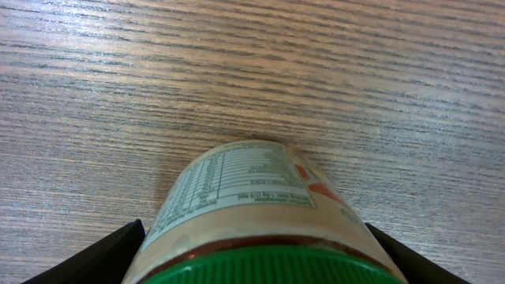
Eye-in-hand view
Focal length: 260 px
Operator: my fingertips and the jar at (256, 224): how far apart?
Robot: ~1.8 inches
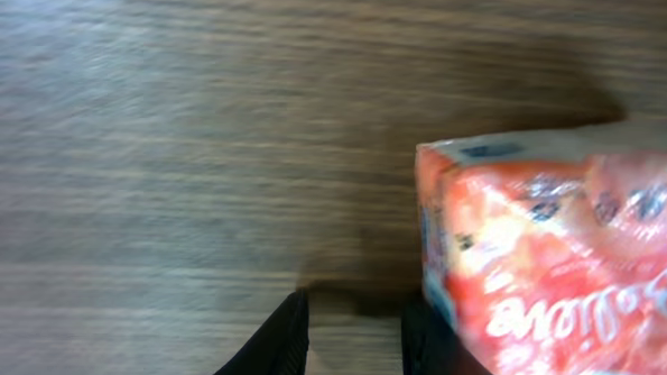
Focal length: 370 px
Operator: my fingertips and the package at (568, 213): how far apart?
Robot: ~2.2 inches
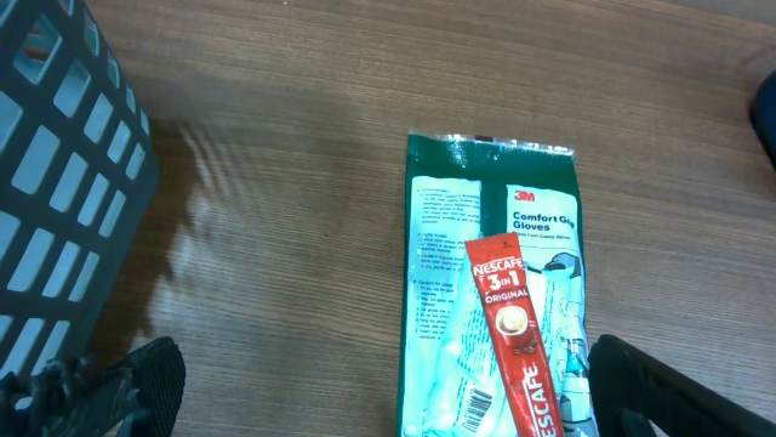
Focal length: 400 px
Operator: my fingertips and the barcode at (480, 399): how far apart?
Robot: ~6.0 inches
